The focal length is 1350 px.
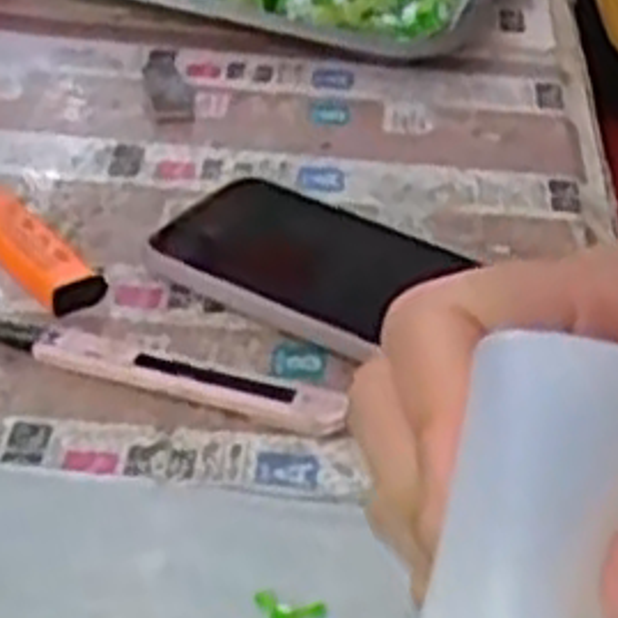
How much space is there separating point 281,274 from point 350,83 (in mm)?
189

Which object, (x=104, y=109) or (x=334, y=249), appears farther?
(x=104, y=109)

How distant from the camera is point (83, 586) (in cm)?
39.4

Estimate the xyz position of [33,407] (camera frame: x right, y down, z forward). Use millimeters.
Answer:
(-93, 34, 462)

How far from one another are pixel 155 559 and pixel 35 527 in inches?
1.62

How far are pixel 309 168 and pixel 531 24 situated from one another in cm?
22.4

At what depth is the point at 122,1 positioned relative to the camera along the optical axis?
0.707 metres

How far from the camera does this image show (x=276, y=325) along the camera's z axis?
50.3cm

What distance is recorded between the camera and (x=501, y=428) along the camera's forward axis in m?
0.173

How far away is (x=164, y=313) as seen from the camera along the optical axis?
1.685 ft

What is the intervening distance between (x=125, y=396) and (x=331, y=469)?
0.255ft

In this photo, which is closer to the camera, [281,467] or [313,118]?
[281,467]

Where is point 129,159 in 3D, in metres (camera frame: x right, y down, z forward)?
(-0.080, -0.066, 0.616)

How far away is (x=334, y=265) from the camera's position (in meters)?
0.528

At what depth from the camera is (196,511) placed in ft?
1.374

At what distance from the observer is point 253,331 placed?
1.652 ft

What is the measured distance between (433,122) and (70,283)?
0.726 feet

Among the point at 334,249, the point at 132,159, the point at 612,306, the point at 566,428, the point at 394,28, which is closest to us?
the point at 566,428

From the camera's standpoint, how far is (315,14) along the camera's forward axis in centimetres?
71.0

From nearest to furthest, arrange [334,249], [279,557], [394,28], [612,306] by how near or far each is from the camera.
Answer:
1. [612,306]
2. [279,557]
3. [334,249]
4. [394,28]

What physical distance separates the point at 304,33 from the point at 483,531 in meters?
0.563

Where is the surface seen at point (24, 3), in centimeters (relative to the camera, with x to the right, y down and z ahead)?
(-14.6, -15.7, 71.9)

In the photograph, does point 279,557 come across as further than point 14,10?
No
